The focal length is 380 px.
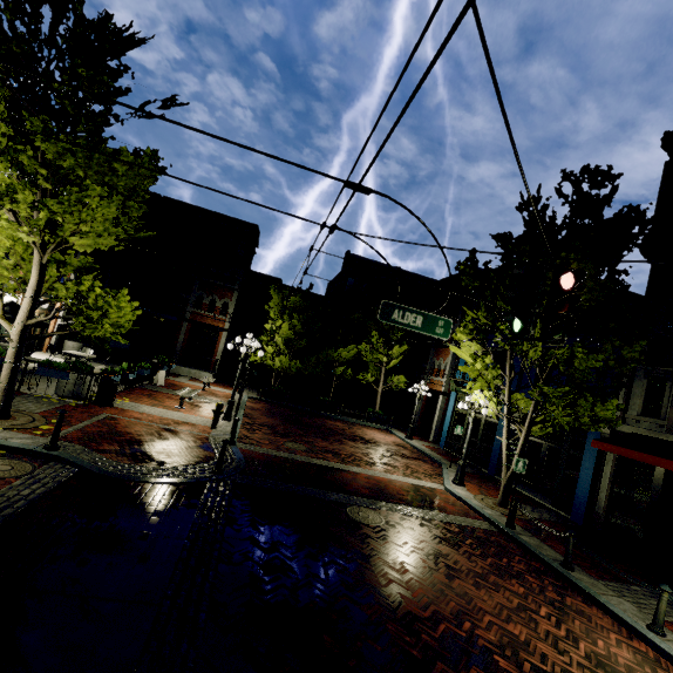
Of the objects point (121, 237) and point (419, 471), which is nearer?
point (121, 237)

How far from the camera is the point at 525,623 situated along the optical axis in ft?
20.5

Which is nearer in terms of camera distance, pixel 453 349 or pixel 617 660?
pixel 617 660

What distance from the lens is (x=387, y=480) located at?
12923 mm

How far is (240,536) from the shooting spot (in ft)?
21.9

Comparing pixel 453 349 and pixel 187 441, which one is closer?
pixel 187 441

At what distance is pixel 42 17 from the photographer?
24.6 ft

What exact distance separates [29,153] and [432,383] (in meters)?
24.8

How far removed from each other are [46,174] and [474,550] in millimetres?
12634

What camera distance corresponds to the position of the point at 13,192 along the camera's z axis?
282 inches

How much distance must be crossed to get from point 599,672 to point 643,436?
8.66 m

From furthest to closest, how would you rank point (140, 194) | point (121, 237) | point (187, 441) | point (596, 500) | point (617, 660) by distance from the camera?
point (596, 500) > point (187, 441) > point (121, 237) > point (140, 194) > point (617, 660)

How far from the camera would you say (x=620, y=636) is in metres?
6.63

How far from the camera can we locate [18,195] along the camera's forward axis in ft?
23.8

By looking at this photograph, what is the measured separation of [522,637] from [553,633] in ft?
2.57

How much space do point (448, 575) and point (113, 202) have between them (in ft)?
34.3

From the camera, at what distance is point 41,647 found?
3579 millimetres

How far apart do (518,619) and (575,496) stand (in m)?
9.10

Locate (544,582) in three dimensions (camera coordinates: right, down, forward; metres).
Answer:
(4.46, 5.28, 8.03)

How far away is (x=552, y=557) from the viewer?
9.21 meters

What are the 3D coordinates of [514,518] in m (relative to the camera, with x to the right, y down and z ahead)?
(5.05, 5.20, 10.66)

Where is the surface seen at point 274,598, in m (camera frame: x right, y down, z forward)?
(-0.87, 3.70, 5.22)

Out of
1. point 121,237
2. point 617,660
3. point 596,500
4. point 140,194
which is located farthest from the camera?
point 596,500
